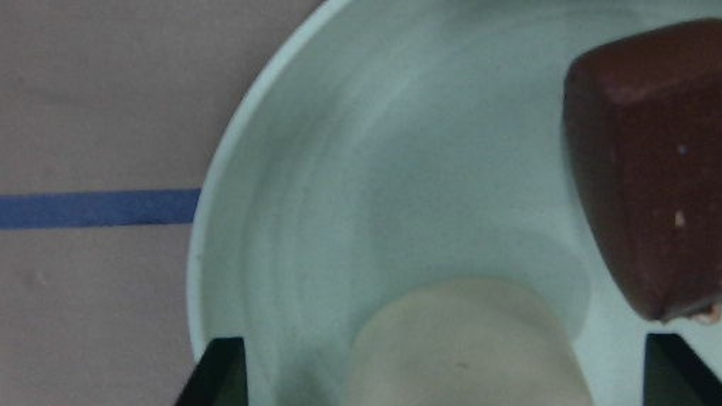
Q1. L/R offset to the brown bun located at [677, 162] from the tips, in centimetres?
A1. 4.2 right

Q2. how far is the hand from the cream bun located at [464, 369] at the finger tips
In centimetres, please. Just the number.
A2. 1.6

